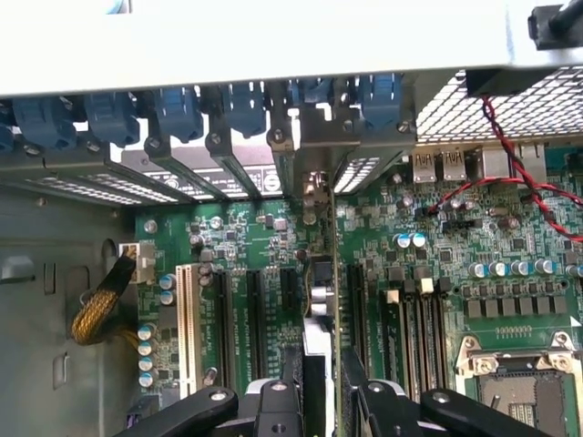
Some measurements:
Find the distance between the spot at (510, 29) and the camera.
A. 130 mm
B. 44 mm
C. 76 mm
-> C.
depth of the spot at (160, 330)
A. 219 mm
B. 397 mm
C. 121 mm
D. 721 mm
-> A.
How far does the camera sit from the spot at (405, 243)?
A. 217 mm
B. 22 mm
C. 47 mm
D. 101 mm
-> A.
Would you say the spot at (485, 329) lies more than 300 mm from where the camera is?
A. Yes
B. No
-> B.
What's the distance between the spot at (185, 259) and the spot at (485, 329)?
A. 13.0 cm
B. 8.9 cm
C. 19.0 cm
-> C.
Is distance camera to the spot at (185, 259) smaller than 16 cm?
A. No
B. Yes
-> A.
